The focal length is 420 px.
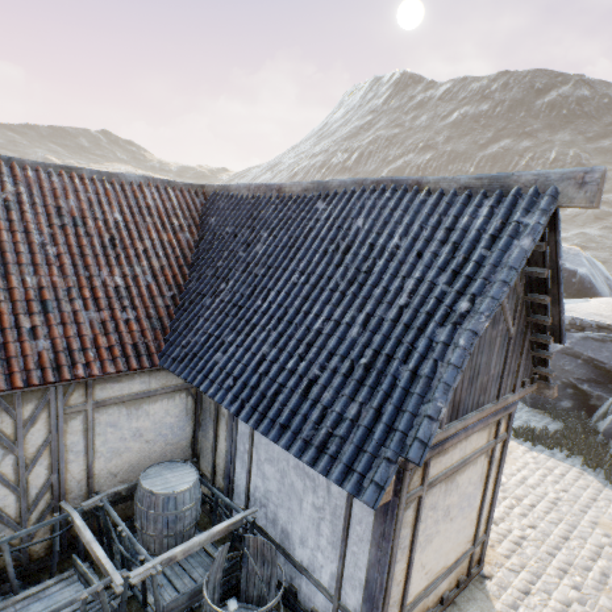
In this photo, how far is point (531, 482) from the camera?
984 cm

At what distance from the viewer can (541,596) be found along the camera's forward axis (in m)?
6.59

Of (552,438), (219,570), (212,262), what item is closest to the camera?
(219,570)

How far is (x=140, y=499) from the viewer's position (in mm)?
6301

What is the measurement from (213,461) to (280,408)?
127 inches

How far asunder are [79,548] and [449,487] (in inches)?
210

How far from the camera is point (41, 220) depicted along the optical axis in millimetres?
6862

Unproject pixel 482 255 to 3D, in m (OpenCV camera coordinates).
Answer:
(1.90, -0.53, 4.63)

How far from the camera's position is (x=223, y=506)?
7.15 m

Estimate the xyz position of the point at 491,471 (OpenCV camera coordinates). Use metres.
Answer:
(2.77, 2.50, 6.35)

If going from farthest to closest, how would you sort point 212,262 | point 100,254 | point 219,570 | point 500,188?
1. point 212,262
2. point 100,254
3. point 219,570
4. point 500,188

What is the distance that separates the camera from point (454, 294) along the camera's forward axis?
4497 mm

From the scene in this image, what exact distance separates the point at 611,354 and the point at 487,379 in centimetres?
1128

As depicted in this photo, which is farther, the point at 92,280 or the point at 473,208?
the point at 92,280

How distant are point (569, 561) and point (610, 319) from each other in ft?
48.3

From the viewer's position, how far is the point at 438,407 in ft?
12.7

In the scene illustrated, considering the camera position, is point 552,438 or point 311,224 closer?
point 311,224

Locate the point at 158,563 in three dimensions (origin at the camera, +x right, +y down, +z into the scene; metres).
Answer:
(-1.84, 3.21, 5.11)

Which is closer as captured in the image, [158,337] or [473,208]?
[473,208]

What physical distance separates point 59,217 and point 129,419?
12.0ft

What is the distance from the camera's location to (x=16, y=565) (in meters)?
5.82

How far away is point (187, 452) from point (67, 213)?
4.73 meters

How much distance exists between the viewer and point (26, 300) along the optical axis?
5995 millimetres
